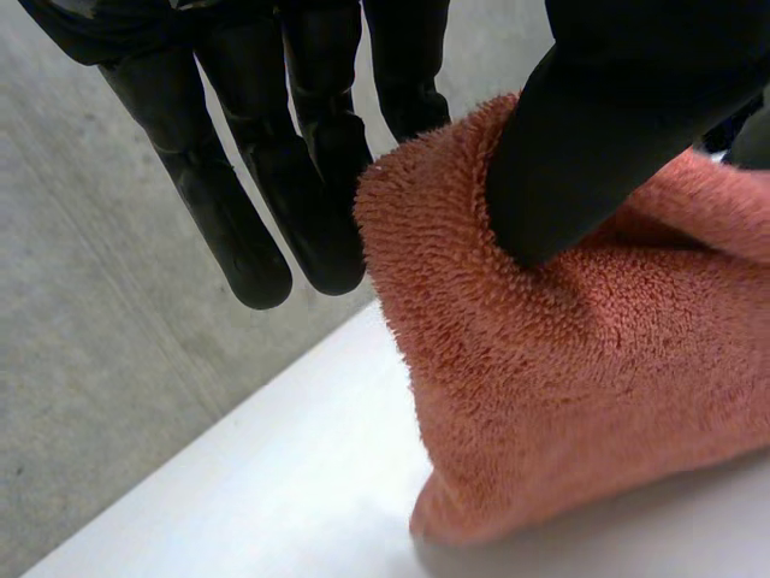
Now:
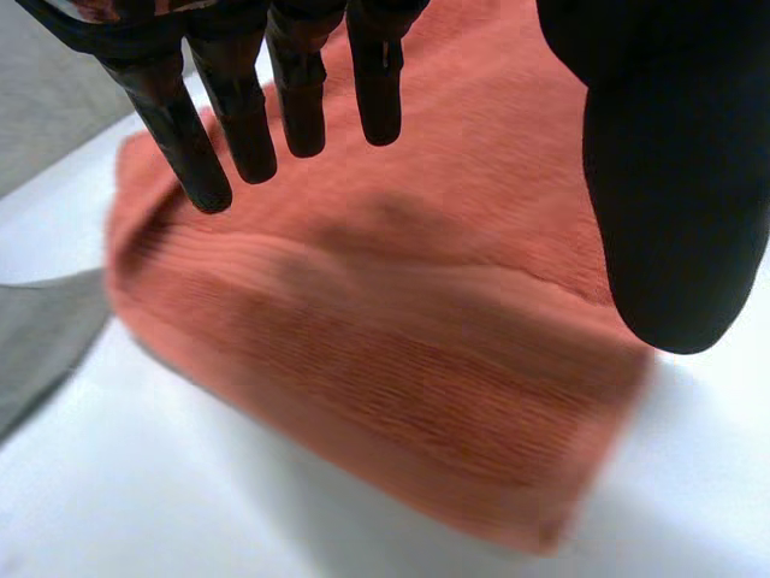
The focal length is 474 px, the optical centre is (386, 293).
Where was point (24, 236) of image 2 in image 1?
out of view
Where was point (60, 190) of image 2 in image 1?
[161, 531]
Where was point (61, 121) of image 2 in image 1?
[173, 423]
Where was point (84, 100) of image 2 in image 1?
[196, 400]
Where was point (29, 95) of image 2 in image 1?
[149, 404]
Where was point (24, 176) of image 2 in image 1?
[130, 482]
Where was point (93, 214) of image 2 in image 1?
out of view
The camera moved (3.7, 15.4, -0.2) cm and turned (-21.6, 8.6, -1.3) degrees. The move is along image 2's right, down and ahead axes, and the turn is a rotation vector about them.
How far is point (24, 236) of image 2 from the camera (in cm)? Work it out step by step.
Same point in image 1: out of view, so can't triangulate
Depth ≈ 40.5 cm
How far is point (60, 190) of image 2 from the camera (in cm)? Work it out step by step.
Same point in image 1: (161, 531)
Lens distortion: small
Without the rotation = (161, 531) rotated by (21.6, -8.6, 1.3) degrees = (93, 340)
Disparity in y = 340 − 190 = 150 px
Pixels from centre = 340 − 293 = 47 px
Depth = (focal length × move down − pixels from centre × move ahead) ÷ disparity = (474 × 15.4 − 47 × (-0.2)) ÷ 150 = (7299.6 − (-9.4)) ÷ 150 = 7309 ÷ 150 = 48.7 cm
